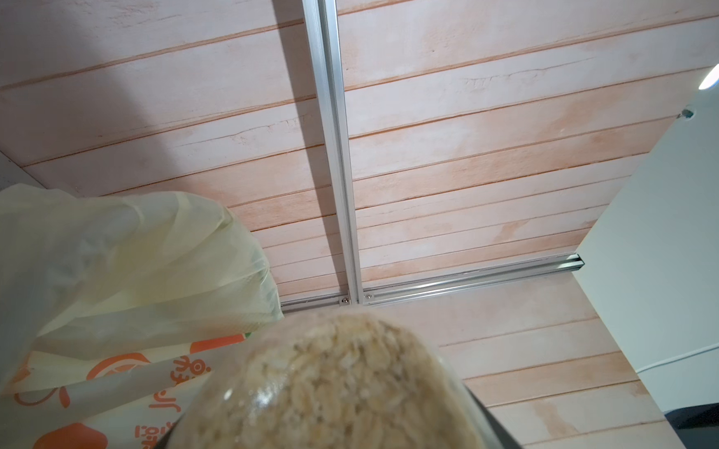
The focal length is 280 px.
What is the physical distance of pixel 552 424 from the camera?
56.9cm

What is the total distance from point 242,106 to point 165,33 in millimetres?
93

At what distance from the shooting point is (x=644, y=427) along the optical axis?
0.568 m

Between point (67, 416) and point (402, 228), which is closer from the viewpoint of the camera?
point (67, 416)

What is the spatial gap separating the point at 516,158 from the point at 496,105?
120mm

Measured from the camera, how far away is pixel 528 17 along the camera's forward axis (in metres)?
0.341

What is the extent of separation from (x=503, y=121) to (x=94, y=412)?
565 millimetres

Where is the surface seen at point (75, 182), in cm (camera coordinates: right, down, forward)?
(-38.3, -5.3, 34.6)

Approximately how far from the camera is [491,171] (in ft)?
1.652

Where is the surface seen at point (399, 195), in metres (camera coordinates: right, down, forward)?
(0.068, -0.047, 0.499)

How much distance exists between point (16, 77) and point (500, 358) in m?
0.872

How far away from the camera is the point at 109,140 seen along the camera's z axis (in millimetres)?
321

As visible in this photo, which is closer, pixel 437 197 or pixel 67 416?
pixel 67 416

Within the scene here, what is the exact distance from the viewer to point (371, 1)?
0.951 ft

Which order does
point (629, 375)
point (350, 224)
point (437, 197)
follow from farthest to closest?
point (629, 375) → point (437, 197) → point (350, 224)

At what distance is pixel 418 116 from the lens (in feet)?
1.316

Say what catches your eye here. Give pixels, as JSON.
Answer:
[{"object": "jar", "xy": [336, 409]}]

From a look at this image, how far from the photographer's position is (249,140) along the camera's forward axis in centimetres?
36.7
